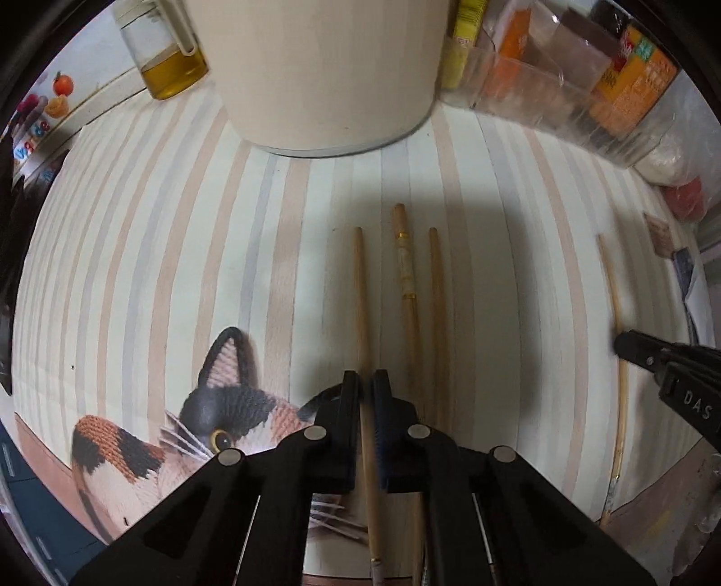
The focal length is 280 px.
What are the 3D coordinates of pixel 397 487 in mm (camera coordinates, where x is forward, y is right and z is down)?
(64, 10, 50)

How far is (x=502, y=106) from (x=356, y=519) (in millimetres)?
294

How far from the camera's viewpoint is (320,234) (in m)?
0.141

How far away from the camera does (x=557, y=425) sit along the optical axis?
11.9 centimetres

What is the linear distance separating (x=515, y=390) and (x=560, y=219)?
118 millimetres

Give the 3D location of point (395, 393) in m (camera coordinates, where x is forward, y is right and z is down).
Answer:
(0.124, 0.016, 0.041)

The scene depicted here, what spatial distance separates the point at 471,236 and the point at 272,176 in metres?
0.122

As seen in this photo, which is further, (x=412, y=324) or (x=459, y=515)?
(x=412, y=324)

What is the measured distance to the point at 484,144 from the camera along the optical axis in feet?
0.513

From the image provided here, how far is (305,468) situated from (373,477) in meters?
0.069

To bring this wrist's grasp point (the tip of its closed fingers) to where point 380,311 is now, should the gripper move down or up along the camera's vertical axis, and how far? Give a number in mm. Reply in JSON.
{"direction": "up", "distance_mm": 32}

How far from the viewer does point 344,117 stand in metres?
0.120

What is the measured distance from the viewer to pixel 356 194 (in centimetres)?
14.6

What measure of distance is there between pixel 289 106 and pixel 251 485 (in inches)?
6.23

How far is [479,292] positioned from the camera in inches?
5.28

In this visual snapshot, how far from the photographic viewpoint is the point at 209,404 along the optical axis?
0.122m

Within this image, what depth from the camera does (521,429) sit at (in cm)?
11.9

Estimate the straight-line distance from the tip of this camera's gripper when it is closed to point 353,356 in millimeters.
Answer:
12

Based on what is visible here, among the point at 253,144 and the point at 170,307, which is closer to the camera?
the point at 170,307

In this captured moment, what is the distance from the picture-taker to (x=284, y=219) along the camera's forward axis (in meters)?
0.143

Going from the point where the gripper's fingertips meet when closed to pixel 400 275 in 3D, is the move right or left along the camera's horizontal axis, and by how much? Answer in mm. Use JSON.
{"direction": "right", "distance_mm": 19}

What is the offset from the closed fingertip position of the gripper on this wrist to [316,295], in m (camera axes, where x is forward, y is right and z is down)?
(0.003, -0.022, -0.040)

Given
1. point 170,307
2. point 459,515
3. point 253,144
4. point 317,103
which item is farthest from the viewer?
point 253,144

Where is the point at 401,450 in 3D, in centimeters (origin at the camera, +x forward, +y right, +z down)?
(7.1, 1.1, 4.1)

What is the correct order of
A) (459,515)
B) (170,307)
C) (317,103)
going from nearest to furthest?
(459,515), (317,103), (170,307)

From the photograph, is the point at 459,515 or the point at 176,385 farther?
the point at 176,385

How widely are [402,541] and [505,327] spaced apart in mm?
128
